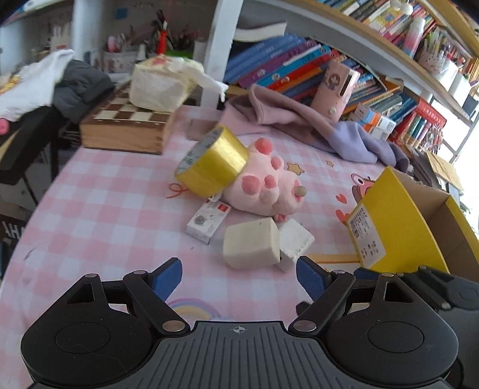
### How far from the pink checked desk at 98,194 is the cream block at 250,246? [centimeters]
about 20.6 centimeters

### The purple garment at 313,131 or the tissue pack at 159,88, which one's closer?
the tissue pack

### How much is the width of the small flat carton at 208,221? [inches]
about 1.2 inches

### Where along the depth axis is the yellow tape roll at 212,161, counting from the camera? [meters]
about 0.228 meters

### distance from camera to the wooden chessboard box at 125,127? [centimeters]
about 29.0 centimeters

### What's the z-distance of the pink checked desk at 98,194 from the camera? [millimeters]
about 251 millimeters

